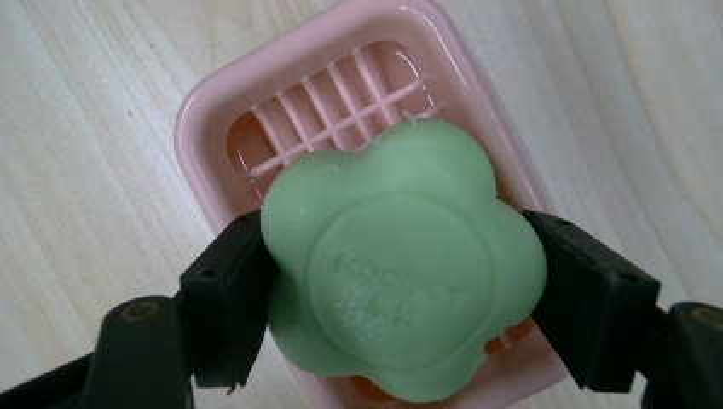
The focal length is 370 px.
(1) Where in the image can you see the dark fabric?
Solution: No dark fabric in view, so I can't say.
